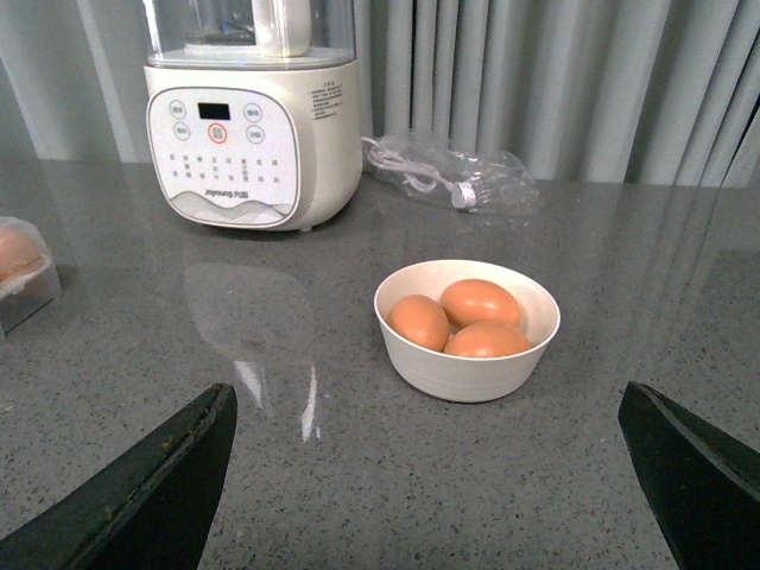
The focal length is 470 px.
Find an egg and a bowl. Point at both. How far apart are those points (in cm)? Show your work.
Egg: pixel (416, 317), depth ≈ 30.3 cm
Bowl: pixel (455, 379), depth ≈ 27.4 cm
Gap across the image ≈ 4.0 cm
Depth gap = 30.3 - 27.4 = 2.9 cm
Straight-line distance = √(gap across the image² + depth gap²) = √(4.0² + 2.9²) = 4.9 cm
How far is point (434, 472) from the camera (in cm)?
25.1
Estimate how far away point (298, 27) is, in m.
0.414
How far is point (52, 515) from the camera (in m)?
0.063
